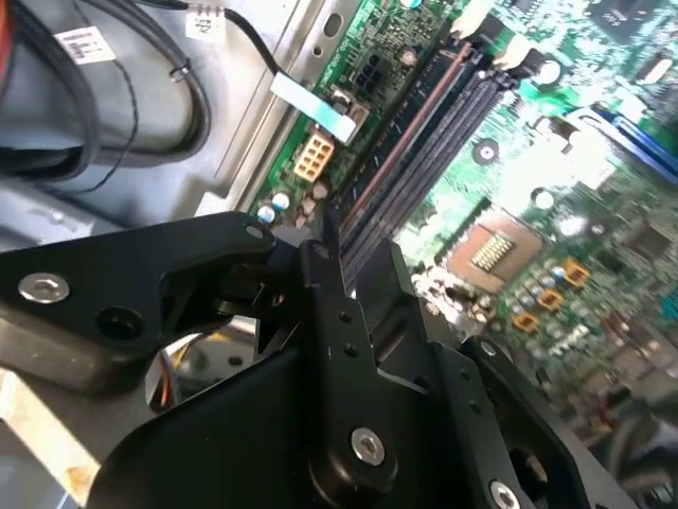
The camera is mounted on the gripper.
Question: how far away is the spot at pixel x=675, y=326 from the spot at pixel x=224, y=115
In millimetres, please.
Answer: Around 261 millimetres.

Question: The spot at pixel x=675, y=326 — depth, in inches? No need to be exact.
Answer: It's about 9 inches away.

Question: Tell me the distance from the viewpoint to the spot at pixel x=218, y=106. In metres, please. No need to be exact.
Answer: Maybe 0.19 metres.

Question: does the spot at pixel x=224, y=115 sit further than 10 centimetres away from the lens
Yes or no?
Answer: Yes.

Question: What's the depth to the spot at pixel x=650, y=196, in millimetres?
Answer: Maybe 200 millimetres.

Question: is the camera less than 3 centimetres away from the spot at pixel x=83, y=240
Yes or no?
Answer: No.

